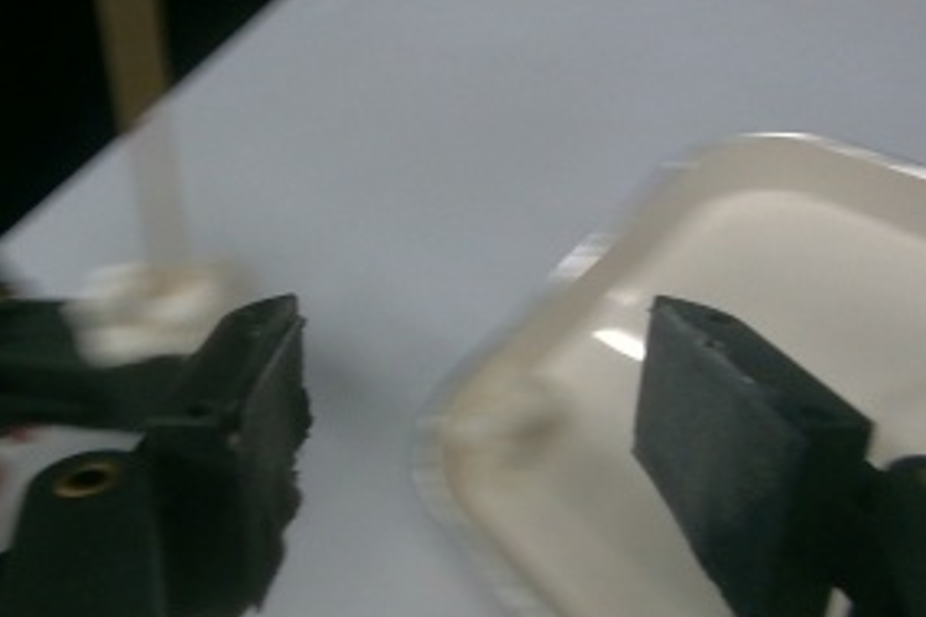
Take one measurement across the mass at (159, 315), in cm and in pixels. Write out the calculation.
Actual size ≈ 1.8 cm
Opposite edges: (150, 265), (166, 352)
Apparent size = √((166 − 150)² + (352 − 265)²) = 88 px
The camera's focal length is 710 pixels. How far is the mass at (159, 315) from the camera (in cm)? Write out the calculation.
Distance = focal length × actual size ÷ apparent size = 710 × 1.8 ÷ 88 = 14.5 cm
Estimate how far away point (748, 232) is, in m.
0.211
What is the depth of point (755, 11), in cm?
26.4
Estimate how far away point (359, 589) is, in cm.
20.2
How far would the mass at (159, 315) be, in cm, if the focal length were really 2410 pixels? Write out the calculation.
Distance = focal length × actual size ÷ apparent size = 2410 × 1.8 ÷ 88 = 49.3 cm
